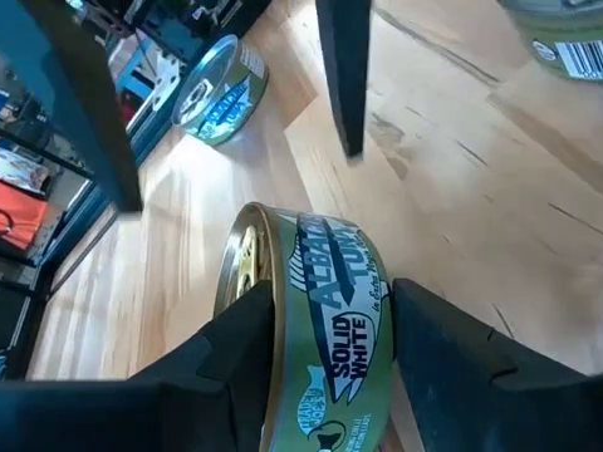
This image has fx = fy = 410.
Does the surface at column 413, row 332 or the surface at column 587, row 129 sit farther from the camera?
=> The farther one is the surface at column 587, row 129.
Does the surface at column 396, row 224 or the surface at column 343, row 63 sit farther from the camera?
=> The farther one is the surface at column 396, row 224.
Does the surface at column 562, row 251 or the surface at column 244, row 191 sit farther from the camera?
=> The farther one is the surface at column 244, row 191.
i need the depth for the surface at column 277, row 343
(Unit: cm) Round it.
=> It's roughly 9 cm from the lens.
How far is the surface at column 343, row 63 away from the surface at column 413, row 332, in cm? Round it.
=> Around 8 cm.
